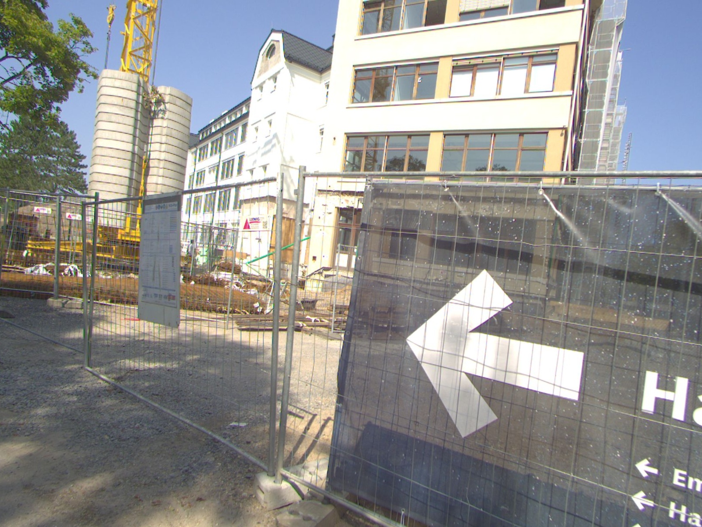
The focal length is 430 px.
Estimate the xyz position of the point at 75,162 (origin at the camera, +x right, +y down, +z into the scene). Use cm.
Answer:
(-4171, -1471, 6676)

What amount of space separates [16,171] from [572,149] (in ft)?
263

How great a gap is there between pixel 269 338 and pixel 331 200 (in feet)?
59.2

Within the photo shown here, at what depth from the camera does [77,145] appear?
67623 millimetres

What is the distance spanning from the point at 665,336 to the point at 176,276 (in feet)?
10.7

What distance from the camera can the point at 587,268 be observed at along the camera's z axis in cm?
198

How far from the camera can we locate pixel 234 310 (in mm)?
10993

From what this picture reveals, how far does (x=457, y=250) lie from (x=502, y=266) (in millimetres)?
244

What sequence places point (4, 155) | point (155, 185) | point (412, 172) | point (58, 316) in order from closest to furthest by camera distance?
1. point (412, 172)
2. point (58, 316)
3. point (155, 185)
4. point (4, 155)

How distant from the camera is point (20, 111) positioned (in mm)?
14082

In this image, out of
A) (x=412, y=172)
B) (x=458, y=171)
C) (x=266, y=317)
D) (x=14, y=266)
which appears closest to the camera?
(x=458, y=171)

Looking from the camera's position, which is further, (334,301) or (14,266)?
(14,266)

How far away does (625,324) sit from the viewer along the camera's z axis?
1858mm

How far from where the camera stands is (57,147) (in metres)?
66.7

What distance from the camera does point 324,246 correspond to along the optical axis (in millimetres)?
25629

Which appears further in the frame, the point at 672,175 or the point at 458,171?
the point at 458,171

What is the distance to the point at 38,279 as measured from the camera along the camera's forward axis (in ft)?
32.8

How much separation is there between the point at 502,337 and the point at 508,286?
244mm

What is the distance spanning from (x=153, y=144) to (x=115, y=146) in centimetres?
131

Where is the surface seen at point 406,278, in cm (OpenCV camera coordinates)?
(31, 8, 238)

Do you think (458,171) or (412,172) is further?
(412,172)

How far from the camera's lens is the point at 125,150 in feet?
48.6

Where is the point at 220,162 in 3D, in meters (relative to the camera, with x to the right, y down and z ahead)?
(-18.09, -13.41, 60.73)
